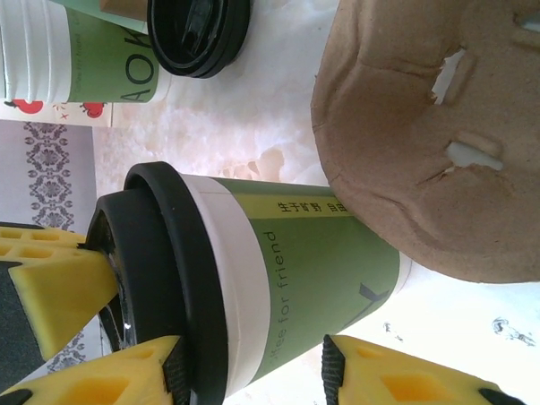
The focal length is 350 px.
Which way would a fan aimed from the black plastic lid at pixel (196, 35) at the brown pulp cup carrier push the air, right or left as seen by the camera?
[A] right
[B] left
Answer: A
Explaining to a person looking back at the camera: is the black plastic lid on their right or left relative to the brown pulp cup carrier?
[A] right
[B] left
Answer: A
